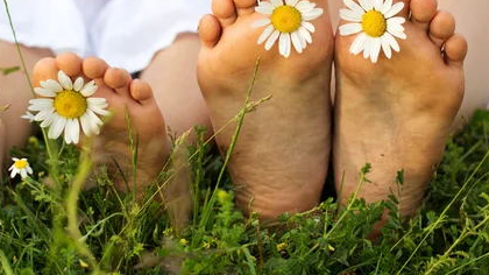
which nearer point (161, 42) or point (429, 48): point (429, 48)
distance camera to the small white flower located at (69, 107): 715 mm
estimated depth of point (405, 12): 731 mm
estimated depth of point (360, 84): 741 mm
